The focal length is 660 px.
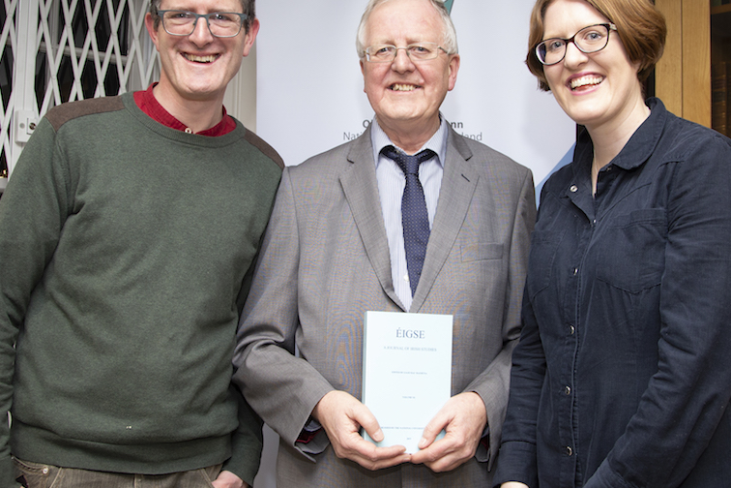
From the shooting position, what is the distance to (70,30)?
2.34 meters

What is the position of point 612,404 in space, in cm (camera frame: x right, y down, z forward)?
(40, 26, 102)

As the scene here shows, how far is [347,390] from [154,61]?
1.72m

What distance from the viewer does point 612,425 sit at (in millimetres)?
1021

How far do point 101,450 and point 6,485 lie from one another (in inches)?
7.1

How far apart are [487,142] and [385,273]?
866 millimetres

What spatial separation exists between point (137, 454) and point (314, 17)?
1.47 meters

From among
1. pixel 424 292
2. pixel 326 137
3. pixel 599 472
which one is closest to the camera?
pixel 599 472

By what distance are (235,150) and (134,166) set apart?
237mm

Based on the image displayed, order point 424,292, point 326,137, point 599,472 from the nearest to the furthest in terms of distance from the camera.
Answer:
1. point 599,472
2. point 424,292
3. point 326,137

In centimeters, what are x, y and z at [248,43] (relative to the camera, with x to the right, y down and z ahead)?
(-28, -47, 160)

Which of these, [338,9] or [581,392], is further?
[338,9]

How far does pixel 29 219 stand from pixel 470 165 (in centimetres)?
92

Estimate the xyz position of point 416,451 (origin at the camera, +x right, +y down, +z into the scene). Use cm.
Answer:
(10, 39, 122)

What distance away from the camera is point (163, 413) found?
1.37 meters

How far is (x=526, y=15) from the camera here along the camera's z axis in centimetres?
206

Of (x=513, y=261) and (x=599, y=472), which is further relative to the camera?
(x=513, y=261)

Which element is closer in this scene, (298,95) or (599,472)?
(599,472)

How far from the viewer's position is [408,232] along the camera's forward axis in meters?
1.40

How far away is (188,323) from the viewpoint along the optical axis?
4.62 feet

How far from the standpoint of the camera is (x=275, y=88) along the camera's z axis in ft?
7.26

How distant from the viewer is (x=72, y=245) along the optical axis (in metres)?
1.41

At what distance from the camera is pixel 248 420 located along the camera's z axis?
1.57 m
